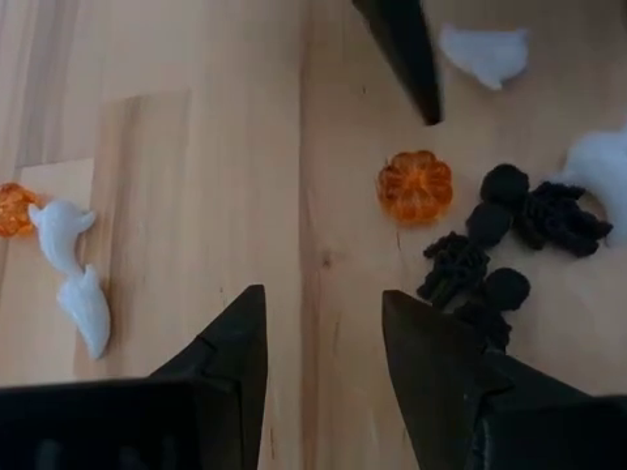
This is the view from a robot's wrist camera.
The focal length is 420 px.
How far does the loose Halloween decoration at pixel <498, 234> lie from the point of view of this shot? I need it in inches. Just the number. 4.7
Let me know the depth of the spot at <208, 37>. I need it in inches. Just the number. 6.9
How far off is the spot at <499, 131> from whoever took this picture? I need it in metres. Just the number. 0.135
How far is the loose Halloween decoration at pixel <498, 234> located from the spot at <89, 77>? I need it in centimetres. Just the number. 18.4
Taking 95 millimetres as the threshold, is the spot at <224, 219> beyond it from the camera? Yes.
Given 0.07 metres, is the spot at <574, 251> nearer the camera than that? No.
